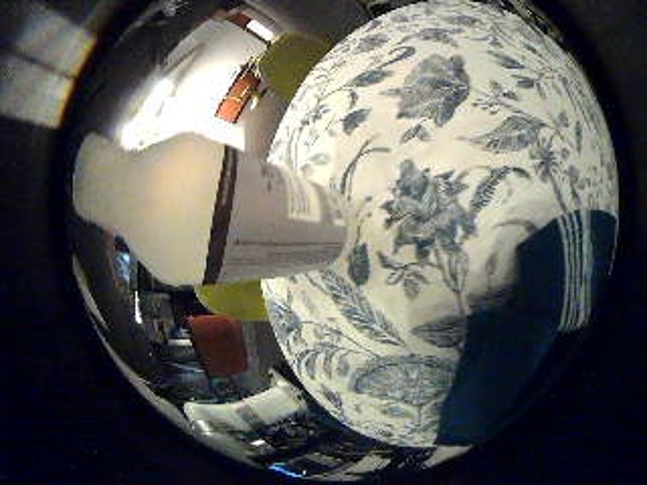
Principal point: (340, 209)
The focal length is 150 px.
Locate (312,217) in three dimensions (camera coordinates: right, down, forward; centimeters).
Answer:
(-1.9, 0.9, 9.2)

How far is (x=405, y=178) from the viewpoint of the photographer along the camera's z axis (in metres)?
0.125

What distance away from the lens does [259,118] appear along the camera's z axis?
8.769 ft

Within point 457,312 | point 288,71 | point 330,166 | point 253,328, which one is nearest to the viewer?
point 457,312

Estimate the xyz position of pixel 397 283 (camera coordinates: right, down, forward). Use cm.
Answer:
(4.3, 6.6, 11.1)

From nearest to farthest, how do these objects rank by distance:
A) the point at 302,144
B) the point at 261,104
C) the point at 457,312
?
the point at 457,312 → the point at 302,144 → the point at 261,104

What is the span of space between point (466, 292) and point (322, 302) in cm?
13.5

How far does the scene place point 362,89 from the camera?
17.3 centimetres

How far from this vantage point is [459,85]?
106 mm

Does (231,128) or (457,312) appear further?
(231,128)

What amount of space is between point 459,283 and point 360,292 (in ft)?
0.272

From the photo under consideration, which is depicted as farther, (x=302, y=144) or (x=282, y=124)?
(x=282, y=124)

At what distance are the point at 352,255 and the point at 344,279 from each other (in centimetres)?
2.6

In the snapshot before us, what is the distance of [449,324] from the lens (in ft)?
0.261

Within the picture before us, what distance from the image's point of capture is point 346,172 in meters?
0.160

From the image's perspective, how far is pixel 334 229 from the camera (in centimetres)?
11.0

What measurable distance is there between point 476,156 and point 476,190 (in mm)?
29

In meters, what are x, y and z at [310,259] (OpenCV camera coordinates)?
(-0.023, 0.038, 0.098)

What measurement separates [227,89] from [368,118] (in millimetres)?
4903

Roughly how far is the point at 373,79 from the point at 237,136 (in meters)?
4.454

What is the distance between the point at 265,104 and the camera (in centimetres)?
275.4

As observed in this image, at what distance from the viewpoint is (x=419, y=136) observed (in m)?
0.124

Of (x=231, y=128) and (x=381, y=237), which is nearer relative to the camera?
(x=381, y=237)
